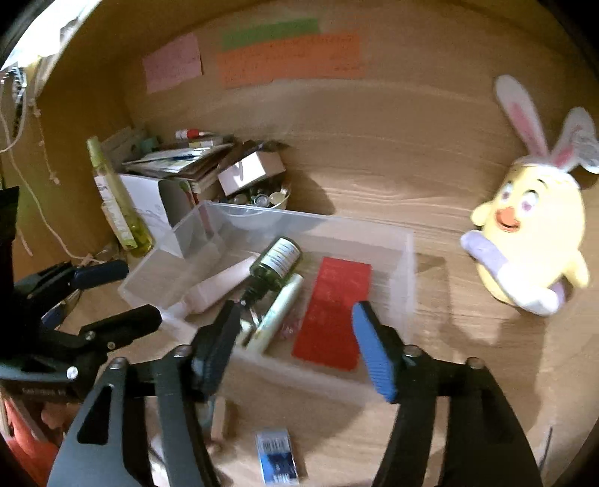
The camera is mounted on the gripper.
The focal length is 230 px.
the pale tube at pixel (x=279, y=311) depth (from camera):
224 mm
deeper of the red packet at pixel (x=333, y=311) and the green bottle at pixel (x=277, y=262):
the green bottle
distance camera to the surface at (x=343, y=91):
242 mm
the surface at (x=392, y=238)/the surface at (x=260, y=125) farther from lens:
the surface at (x=260, y=125)
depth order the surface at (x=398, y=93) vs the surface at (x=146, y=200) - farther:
the surface at (x=146, y=200)
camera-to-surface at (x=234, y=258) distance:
312 mm
